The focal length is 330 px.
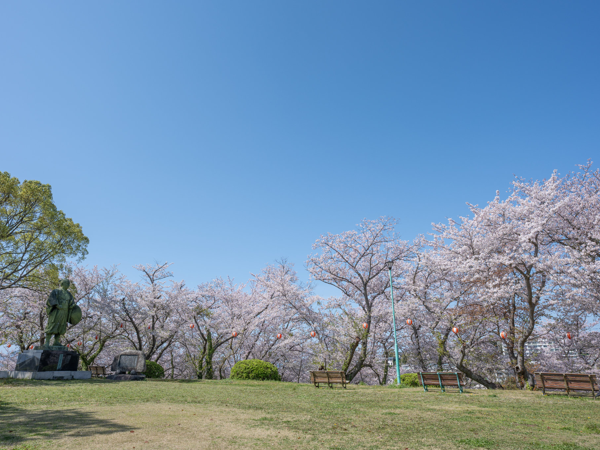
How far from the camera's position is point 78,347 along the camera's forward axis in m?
23.3

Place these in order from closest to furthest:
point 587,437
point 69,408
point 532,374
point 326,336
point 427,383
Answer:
1. point 587,437
2. point 69,408
3. point 427,383
4. point 532,374
5. point 326,336

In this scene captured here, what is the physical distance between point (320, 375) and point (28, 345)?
62.2 feet

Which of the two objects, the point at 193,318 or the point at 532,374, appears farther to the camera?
the point at 193,318

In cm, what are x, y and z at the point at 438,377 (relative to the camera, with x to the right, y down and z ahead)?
(496, 545, 1183)

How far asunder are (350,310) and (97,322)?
17019 millimetres

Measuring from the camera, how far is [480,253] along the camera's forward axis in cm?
1638

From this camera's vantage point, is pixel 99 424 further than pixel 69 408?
No

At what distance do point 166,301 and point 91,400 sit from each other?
14.7 meters

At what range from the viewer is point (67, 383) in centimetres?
1202

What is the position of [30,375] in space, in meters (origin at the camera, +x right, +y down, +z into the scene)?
(-10.42, 5.82, 13.02)

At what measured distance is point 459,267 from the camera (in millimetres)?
15674

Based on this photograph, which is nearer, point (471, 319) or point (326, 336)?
point (471, 319)

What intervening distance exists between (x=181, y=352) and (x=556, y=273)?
28.1 metres

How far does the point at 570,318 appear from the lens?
54.3 ft

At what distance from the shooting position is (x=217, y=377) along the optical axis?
26707 mm

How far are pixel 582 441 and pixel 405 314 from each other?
1459 cm

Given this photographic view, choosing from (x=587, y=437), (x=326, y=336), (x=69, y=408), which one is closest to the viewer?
(x=587, y=437)

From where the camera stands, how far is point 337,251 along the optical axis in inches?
821

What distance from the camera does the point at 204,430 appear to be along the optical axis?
5.50 m

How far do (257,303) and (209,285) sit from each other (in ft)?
16.7

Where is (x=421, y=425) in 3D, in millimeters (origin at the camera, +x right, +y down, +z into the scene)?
(2295, 3804, 6281)

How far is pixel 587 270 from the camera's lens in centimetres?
1273
